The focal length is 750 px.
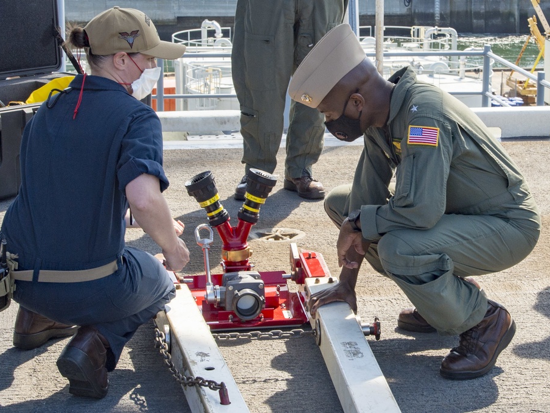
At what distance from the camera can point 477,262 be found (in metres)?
2.82

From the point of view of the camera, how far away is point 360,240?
295 centimetres

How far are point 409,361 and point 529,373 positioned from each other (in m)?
0.45

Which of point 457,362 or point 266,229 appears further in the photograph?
point 266,229

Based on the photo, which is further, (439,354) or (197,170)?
(197,170)

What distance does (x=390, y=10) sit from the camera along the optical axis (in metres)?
39.4

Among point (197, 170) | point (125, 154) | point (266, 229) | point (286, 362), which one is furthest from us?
point (197, 170)

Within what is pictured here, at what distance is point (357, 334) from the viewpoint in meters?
2.85

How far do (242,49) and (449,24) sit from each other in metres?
37.4

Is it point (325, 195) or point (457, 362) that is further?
point (325, 195)

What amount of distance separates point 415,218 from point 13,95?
12.8ft

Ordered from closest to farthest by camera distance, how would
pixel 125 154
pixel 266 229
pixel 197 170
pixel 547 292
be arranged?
pixel 125 154 < pixel 547 292 < pixel 266 229 < pixel 197 170

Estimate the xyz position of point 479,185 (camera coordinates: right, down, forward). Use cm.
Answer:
(77, -8, 284)

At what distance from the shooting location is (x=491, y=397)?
271cm

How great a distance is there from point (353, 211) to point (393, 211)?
23 cm

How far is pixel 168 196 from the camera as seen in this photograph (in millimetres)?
5098

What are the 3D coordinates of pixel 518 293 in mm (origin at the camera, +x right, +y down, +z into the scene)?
(1158, 412, 3590)

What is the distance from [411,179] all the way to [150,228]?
3.05ft

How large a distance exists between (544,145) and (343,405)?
4164 mm

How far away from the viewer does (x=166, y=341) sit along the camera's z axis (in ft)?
9.55

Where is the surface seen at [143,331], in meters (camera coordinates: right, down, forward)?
(-0.57, 0.54, 3.26)

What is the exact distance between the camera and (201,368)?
8.56 feet

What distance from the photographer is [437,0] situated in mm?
39854
